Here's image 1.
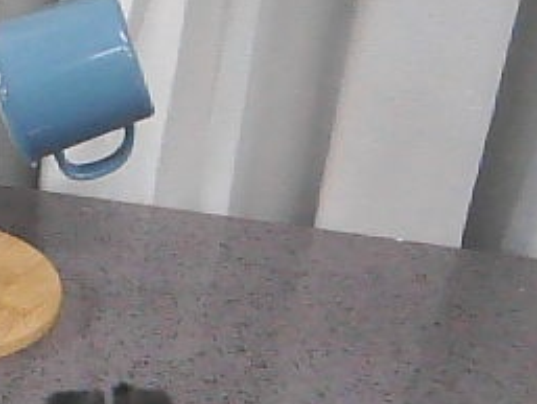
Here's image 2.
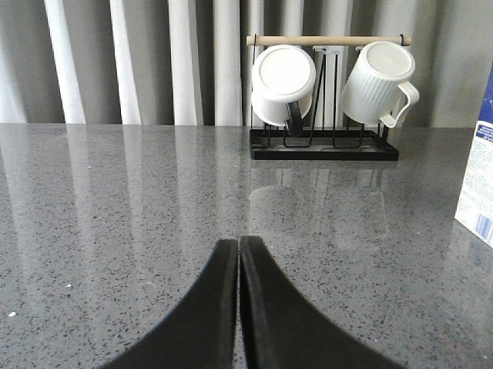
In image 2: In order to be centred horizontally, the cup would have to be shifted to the left.
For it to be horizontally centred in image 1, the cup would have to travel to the right.
